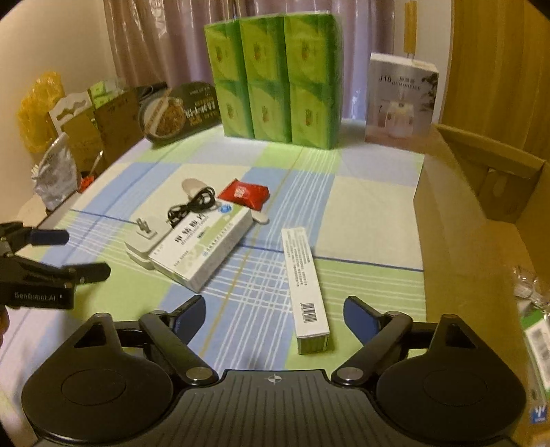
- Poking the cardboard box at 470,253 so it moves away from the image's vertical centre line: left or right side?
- Left
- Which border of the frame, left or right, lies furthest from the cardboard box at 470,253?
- Left
